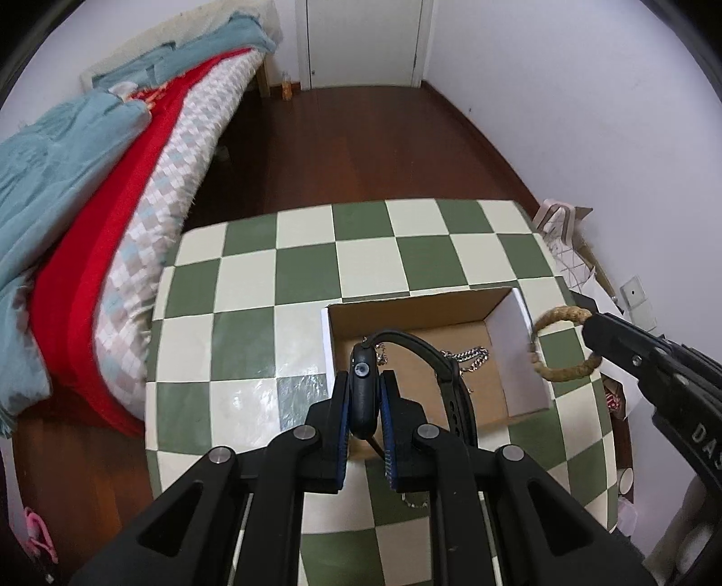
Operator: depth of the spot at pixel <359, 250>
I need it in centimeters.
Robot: About 32.1 centimeters from the camera.
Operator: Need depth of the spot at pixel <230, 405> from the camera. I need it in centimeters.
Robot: Its depth is about 23.4 centimeters.
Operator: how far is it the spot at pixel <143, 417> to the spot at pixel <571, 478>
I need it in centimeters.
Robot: Looks like 56.9 centimeters.
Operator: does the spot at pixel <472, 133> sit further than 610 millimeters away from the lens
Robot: Yes.
